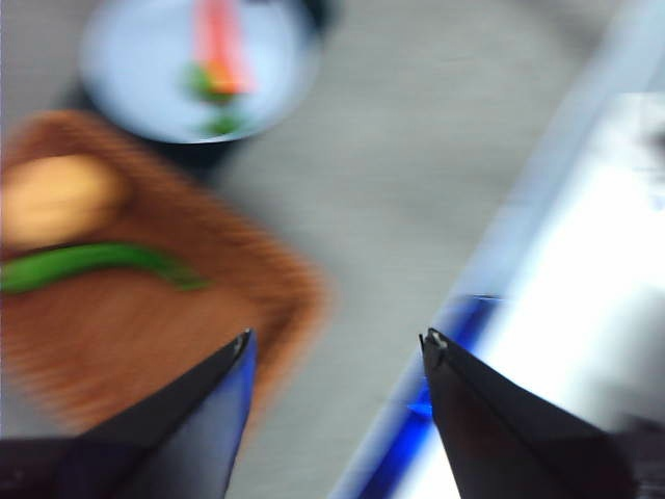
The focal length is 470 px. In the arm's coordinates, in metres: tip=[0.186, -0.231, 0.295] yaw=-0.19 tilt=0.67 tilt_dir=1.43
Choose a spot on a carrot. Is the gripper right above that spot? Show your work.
Carrot: at (219, 47)
Where the gripper would land: (355, 382)
Gap right in the picture ≈ -0.133 m
Gap up in the picture ≈ 0.331 m
Picture right, in the arm's axes = (cos(yaw), sin(yaw)) = (cos(-0.19), sin(-0.19)) = (0.982, -0.189)
Picture up, in the arm's axes = (-sin(yaw), cos(yaw)) = (0.189, 0.982)
Move = gap right * picture right + gap up * picture up = -0.133 * (0.982, -0.189) + 0.331 * (0.189, 0.982) = (-0.068, 0.350) m
Target = tip + move = (0.186, -0.231) + (-0.068, 0.350) = (0.118, 0.119) m
Length of the move = sqrt((-0.068)^2 + 0.350^2) = 0.357 m
Lined up (within 0.02 m)? 0.357 >= 0.02, so no
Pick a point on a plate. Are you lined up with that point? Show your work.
Plate: at (136, 84)
Where the gripper would land: (355, 382)
Gap right in the picture ≈ -0.210 m
Gap up in the picture ≈ 0.282 m
Picture right, in the arm's axes = (cos(yaw), sin(yaw)) = (cos(-0.19), sin(-0.19)) = (0.982, -0.189)
Picture up, in the arm's axes = (-sin(yaw), cos(yaw)) = (0.189, 0.982)
Move = gap right * picture right + gap up * picture up = -0.210 * (0.982, -0.189) + 0.282 * (0.189, 0.982) = (-0.153, 0.317) m
Target = tip + move = (0.186, -0.231) + (-0.153, 0.317) = (0.033, 0.086) m
Length of the move = sqrt((-0.153)^2 + 0.317^2) = 0.352 m
Lined up (within 0.02 m)? 0.352 >= 0.02, so no
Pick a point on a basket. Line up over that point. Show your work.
Basket: at (157, 344)
Where the gripper would land: (355, 382)
Gap right in the picture ≈ -0.165 m
Gap up in the picture ≈ 0.032 m
Picture right, in the arm's axes = (cos(yaw), sin(yaw)) = (cos(-0.19), sin(-0.19)) = (0.982, -0.189)
Picture up, in the arm's axes = (-sin(yaw), cos(yaw)) = (0.189, 0.982)
Move = gap right * picture right + gap up * picture up = -0.165 * (0.982, -0.189) + 0.032 * (0.189, 0.982) = (-0.156, 0.063) m
Target = tip + move = (0.186, -0.231) + (-0.156, 0.063) = (0.030, -0.168) m
Length of the move = sqrt((-0.156)^2 + 0.063^2) = 0.168 m
Lined up before moving (within 0.02 m)? 0.168 >= 0.02, so no
